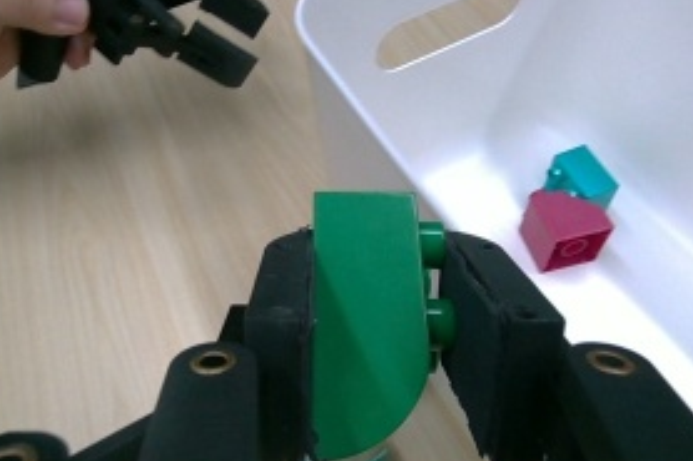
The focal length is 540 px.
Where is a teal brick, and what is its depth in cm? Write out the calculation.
Position in the image: (584, 173)
Opposite edges: (550, 162), (616, 185)
Span in pixels = √((616 - 550)² + (185 - 162)²) = 70 px
Physical span ≈ 3.4 cm
Depth = focal length · physical span / span in pixels = 540 · 3.4 / 70 = 26.2 cm
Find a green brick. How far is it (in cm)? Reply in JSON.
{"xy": [367, 320], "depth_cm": 9.3}
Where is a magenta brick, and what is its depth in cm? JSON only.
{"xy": [564, 230], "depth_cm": 26.6}
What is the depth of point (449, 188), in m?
0.32
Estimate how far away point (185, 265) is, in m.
0.32
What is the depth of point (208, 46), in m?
0.29
